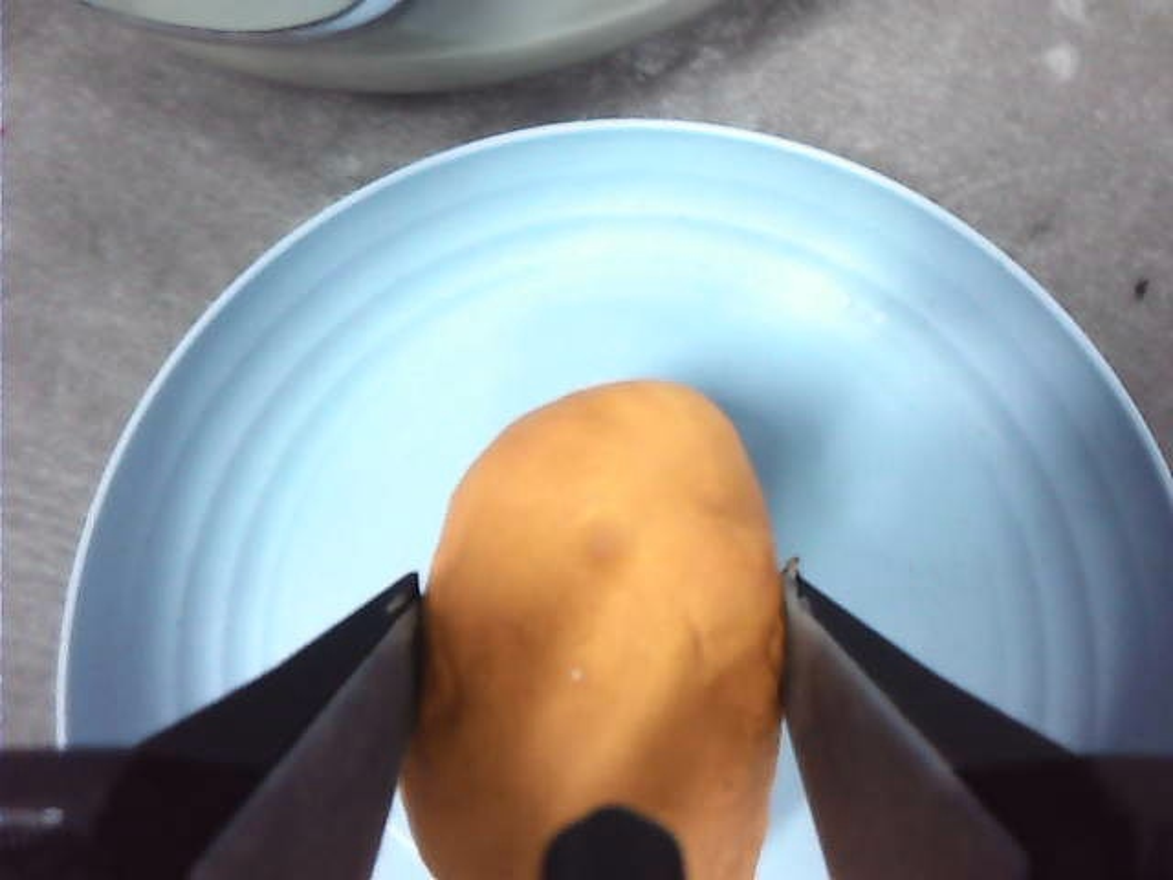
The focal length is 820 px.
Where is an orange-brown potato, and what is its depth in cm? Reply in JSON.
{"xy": [605, 615], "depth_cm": 10.0}
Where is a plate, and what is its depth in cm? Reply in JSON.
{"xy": [966, 481], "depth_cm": 16.5}
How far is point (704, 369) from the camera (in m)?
0.174
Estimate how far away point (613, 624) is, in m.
0.099
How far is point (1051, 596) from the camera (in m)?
0.158
